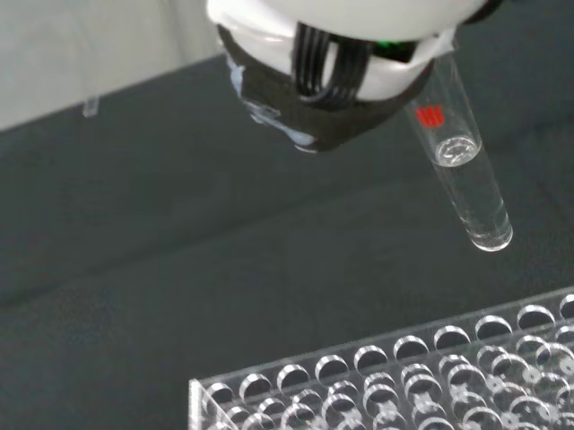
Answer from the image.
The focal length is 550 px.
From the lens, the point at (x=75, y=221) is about 60 cm away.
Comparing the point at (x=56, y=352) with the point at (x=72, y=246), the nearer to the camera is the point at (x=56, y=352).
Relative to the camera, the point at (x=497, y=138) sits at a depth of 51 cm.
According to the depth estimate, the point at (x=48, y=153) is 71 cm from the camera.
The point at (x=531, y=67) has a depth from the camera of 57 cm.
